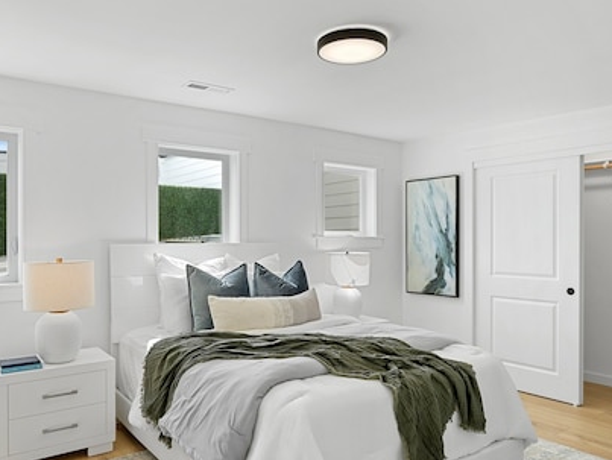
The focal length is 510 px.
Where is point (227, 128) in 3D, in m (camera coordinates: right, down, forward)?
(-0.68, -0.87, 4.38)

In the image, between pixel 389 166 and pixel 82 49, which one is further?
pixel 389 166

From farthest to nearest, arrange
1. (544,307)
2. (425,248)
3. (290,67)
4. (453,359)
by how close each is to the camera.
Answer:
(425,248) → (544,307) → (290,67) → (453,359)

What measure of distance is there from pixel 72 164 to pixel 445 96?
2.78 meters

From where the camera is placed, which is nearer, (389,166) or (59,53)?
(59,53)

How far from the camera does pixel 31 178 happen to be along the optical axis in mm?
3331

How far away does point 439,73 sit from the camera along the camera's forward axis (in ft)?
11.3

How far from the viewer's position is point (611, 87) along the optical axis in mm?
3767

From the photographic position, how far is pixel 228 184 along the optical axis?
452 centimetres

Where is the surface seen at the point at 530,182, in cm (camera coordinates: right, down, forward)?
(197, -41, 473)

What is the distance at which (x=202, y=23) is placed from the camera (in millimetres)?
2575

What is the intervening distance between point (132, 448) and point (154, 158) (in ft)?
6.89

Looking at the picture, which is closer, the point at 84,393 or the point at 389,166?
the point at 84,393

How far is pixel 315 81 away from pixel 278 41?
763 millimetres

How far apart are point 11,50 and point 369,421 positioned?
9.07 ft

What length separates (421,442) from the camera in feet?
7.41

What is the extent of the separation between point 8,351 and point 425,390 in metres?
2.64

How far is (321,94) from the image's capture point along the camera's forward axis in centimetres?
391

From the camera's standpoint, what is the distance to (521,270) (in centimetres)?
477

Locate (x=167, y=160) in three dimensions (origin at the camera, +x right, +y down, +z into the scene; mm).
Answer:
(-1148, -576, 4175)

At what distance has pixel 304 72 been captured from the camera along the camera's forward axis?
11.1 feet

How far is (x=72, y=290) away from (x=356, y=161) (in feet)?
10.7

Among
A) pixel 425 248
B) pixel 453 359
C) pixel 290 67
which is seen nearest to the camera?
pixel 453 359
